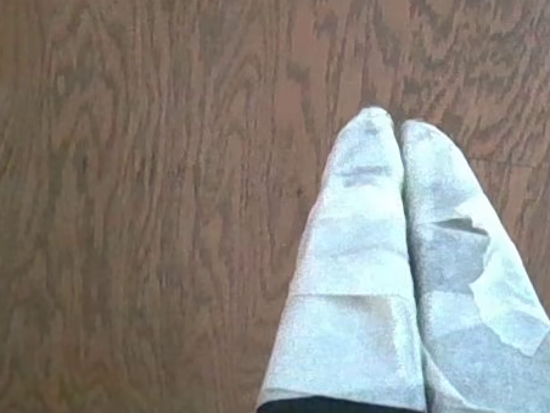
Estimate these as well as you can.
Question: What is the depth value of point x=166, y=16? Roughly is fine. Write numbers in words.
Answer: fifty-seven centimetres

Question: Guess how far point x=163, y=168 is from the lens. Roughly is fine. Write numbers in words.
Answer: fifty-seven centimetres

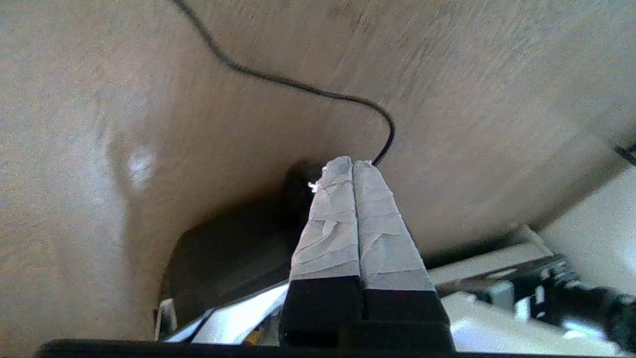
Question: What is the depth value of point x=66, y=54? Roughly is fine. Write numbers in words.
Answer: thirty-four centimetres

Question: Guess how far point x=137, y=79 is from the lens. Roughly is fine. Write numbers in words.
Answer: thirty-nine centimetres

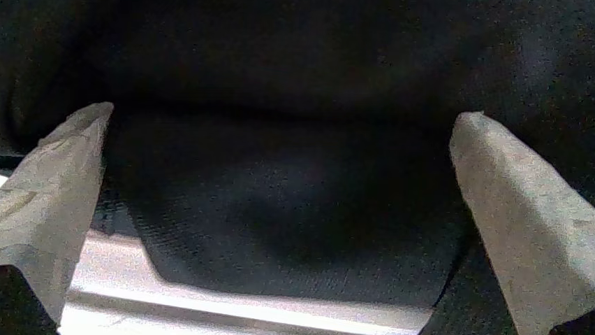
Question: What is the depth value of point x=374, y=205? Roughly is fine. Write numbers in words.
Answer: twelve centimetres

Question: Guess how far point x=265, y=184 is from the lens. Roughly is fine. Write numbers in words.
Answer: eleven centimetres

